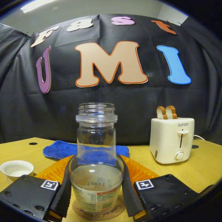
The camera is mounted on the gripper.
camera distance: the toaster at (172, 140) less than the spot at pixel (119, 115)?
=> Yes
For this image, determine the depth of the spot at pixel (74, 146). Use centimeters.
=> 40 cm
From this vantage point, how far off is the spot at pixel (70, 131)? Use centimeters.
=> 54 cm
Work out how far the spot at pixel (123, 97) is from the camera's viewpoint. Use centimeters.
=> 51 cm
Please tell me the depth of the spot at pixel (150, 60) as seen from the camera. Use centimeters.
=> 49 cm
